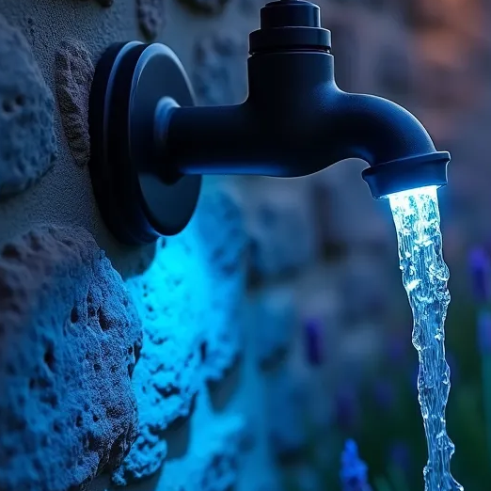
From the viewpoint of this photo, the outdoor faucet near [257, 127] is 504mm away.
Looking through the camera, the round mounting plate near [135, 143] is about 493mm away.
In this image, the depth of pixel [19, 125] is roughly 424mm.
Looking through the camera, pixel [102, 125] is about 482mm away.
